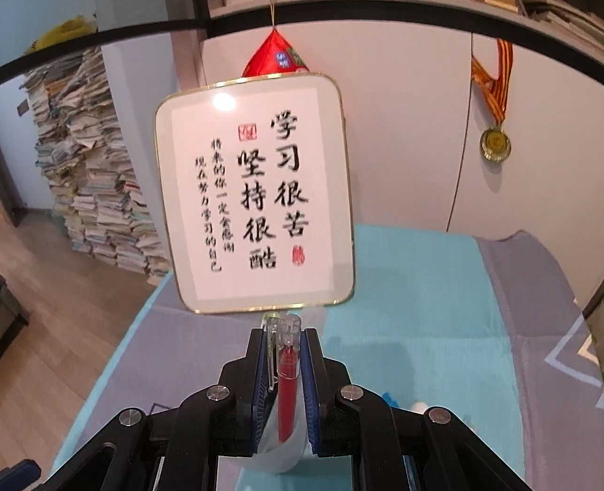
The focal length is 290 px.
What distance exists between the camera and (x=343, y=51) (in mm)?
422

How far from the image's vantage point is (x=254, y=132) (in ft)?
0.86

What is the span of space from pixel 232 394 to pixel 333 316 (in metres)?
0.23

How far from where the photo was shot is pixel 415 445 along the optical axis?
0.06m

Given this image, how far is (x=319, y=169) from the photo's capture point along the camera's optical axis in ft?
0.90

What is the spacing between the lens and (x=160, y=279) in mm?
1067

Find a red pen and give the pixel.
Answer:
(285, 378)

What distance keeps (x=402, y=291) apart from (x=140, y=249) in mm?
1044

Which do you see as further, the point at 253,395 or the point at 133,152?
the point at 133,152

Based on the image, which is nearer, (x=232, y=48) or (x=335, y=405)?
(x=335, y=405)

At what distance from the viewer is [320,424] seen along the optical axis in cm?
6.9

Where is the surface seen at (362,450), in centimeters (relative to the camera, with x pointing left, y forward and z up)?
(-1.5, 5.5, -4.8)

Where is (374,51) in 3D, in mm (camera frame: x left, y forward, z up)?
(-130, 408, 335)

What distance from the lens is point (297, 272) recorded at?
0.972 feet

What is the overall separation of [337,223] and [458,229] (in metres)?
0.41

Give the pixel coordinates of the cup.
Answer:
(280, 453)

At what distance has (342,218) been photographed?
286 mm

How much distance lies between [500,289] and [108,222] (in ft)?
4.21

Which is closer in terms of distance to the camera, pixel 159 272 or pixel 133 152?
pixel 133 152
